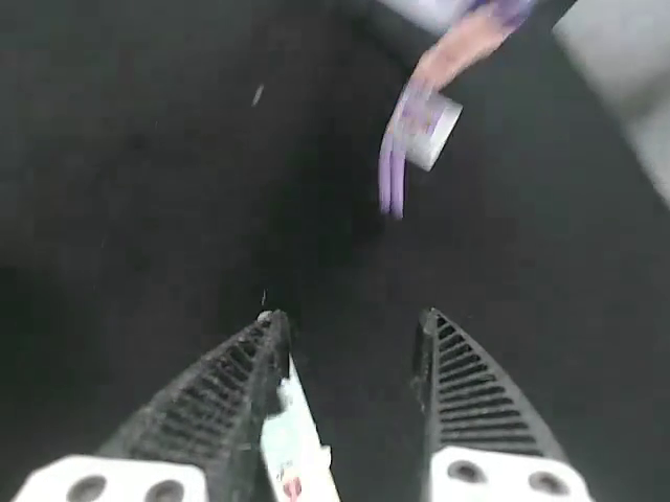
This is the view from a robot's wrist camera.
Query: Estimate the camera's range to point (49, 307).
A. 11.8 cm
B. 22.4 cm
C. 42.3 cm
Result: B
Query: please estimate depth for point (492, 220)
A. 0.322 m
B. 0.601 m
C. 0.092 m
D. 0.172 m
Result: A
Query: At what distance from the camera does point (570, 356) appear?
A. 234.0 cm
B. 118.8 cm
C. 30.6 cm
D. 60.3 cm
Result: C
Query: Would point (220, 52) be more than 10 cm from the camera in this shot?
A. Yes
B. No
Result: A
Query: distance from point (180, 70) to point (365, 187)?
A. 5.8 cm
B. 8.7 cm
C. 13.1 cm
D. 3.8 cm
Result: C
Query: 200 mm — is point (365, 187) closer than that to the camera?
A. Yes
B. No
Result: B
